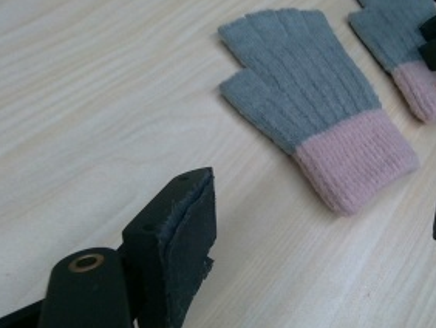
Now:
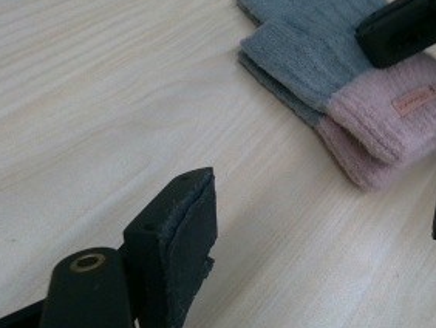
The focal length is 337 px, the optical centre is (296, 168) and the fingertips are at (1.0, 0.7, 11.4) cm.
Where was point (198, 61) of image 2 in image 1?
[181, 96]
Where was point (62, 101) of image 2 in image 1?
[53, 140]
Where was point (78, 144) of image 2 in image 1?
[68, 181]
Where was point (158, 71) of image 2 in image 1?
[143, 108]
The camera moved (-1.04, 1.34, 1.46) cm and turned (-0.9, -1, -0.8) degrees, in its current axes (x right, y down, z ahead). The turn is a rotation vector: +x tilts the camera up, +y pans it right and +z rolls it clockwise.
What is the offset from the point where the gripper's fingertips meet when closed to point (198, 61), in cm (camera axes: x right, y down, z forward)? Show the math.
Same point in image 1: (181, 96)
Lens distortion: small
Corrected for the turn = (181, 96) rotated by (0.9, 1, 0.8) degrees = (188, 89)
Parallax in y = 89 - 61 = 28 px
Pixels from centre = 89 - 168 = -79 px
Depth = (focal length × move down - pixels from centre × move ahead) / parallax = (337 × 1.34 - (-79) × 1.46) / 28 = (451.58 - (-115.34)) / 28 = 566.92 / 28 = 20.2 cm
Right of the camera = (x - centre x) × depth / focal length = (198 - 296) × 20.2 / 337 = -5.9 cm
Down from the camera = (y - centre y) × depth / focal length = (61 - 168) × 20.2 / 337 = -6.4 cm
Offset = (right, down, depth) - fingertips = (-5.9, -6.4, 20.2) - (1.0, 0.7, 11.4) = (-6.9, -7.1, 8.8) cm
Would the fingertips close on that exact spot? no
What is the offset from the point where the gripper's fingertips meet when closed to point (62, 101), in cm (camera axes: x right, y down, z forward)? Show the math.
Same point in image 1: (53, 140)
Lens distortion: small
Corrected for the turn = (53, 140) rotated by (0.9, 1, 0.8) degrees = (62, 132)
Parallax in y = 132 - 101 = 31 px
Pixels from centre = 132 - 168 = -36 px
Depth = (focal length × move down - pixels from centre × move ahead) / parallax = (337 × 1.34 - (-36) × 1.46) / 31 = (451.58 - (-52.56)) / 31 = 504.14 / 31 = 16.3 cm
Right of the camera ≈ -11.5 cm
Down from the camera ≈ -3.3 cm
Offset = (right, down, depth) - fingertips = (-11.5, -3.3, 16.3) - (1.0, 0.7, 11.4) = (-12.5, -4.0, 4.9) cm
Would the fingertips close on that exact spot? no
